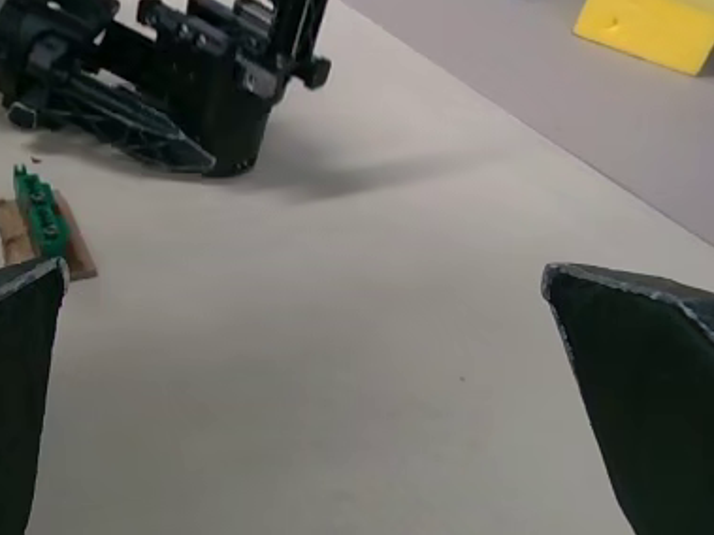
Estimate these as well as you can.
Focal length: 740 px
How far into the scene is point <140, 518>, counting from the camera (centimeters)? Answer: approximately 19.4 centimeters
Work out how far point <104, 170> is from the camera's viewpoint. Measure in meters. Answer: approximately 0.304 meters
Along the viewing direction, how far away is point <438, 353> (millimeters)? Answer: approximately 272 millimeters
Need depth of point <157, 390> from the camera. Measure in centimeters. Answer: approximately 22.7 centimeters
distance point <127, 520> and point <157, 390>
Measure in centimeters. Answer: approximately 4.4 centimeters
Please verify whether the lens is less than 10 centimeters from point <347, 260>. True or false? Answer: false
